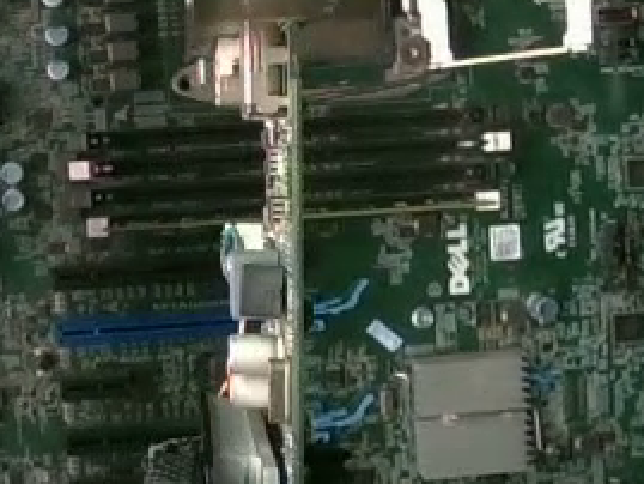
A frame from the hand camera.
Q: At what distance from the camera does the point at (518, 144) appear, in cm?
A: 36.1 cm
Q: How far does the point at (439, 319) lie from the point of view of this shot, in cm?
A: 36.2 cm
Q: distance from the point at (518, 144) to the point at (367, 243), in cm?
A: 6.7 cm
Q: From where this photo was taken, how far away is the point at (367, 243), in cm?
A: 35.5 cm
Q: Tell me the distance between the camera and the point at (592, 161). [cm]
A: 36.6 cm
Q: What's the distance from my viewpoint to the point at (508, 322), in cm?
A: 36.6 cm
